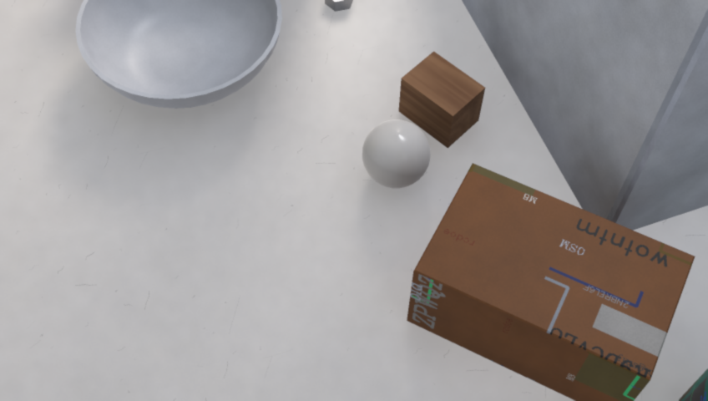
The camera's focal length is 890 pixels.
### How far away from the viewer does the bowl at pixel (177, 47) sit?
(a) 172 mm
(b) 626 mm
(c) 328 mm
b

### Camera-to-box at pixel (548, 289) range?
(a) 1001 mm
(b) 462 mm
b

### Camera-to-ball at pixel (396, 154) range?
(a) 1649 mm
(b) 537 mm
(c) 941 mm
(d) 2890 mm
b

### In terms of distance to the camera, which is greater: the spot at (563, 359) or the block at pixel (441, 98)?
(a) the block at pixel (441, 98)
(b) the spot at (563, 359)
a

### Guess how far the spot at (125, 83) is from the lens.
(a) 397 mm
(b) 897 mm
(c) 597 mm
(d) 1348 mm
c

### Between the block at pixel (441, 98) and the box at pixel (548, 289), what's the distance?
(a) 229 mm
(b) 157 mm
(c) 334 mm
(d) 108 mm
b

